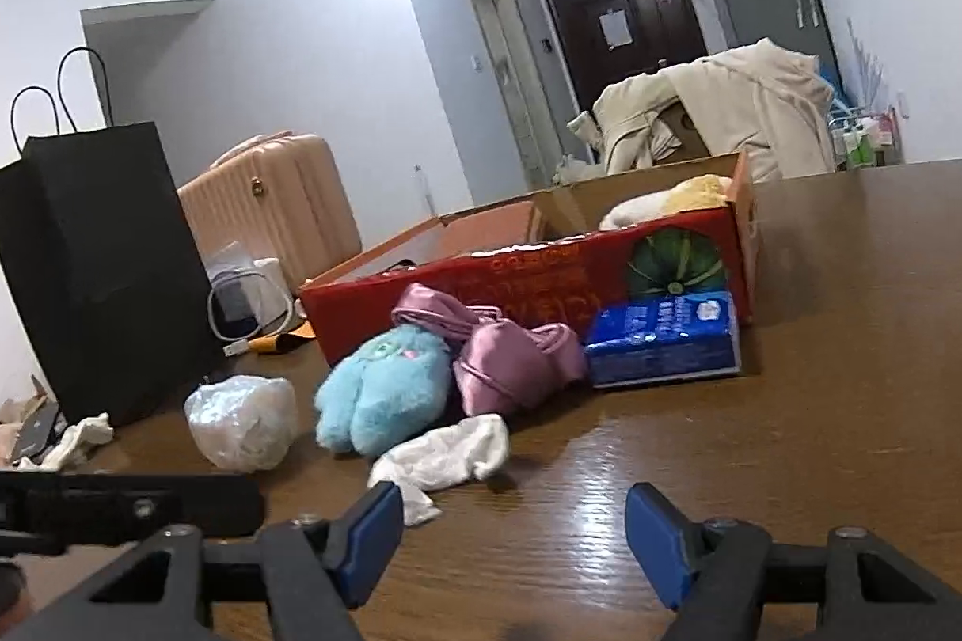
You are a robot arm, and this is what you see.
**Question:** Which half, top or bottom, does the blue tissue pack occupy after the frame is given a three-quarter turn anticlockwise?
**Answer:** bottom

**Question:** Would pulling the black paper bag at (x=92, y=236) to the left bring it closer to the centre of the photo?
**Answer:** no

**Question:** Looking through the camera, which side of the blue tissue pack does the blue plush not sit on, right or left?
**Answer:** right

